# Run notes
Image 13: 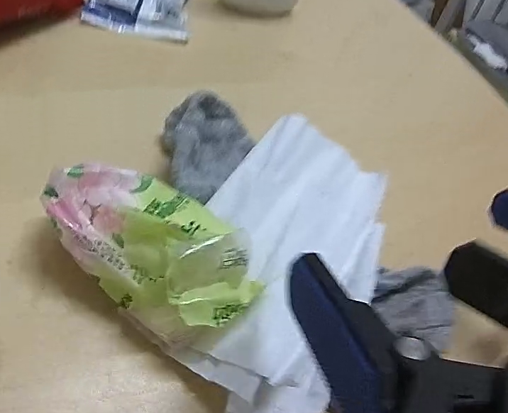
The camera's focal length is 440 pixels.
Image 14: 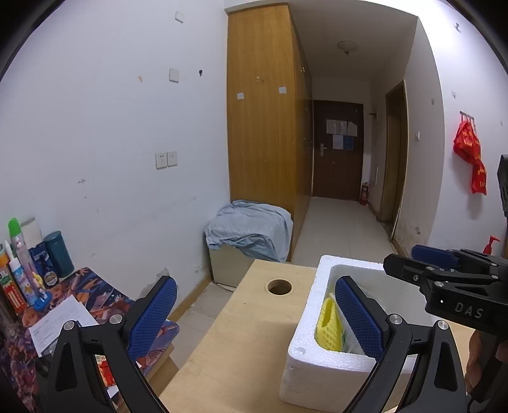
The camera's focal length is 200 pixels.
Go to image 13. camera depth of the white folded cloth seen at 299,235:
17.9cm
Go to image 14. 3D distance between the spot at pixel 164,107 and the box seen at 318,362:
117.7cm
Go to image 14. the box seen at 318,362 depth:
12.5cm
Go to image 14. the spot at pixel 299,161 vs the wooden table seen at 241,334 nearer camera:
the wooden table seen at 241,334
